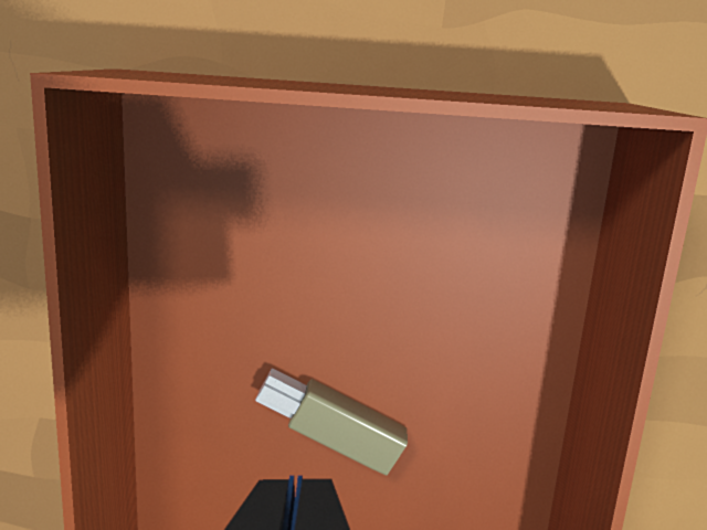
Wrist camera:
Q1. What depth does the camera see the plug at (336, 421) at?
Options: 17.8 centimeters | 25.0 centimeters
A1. 25.0 centimeters

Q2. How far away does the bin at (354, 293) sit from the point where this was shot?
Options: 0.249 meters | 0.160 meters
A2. 0.249 meters

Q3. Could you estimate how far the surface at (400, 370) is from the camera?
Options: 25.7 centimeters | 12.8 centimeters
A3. 25.7 centimeters

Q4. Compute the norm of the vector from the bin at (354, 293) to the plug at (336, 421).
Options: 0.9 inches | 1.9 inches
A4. 1.9 inches

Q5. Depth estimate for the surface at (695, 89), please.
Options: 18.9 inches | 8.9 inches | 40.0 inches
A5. 8.9 inches

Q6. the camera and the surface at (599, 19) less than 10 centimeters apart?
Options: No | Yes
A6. No

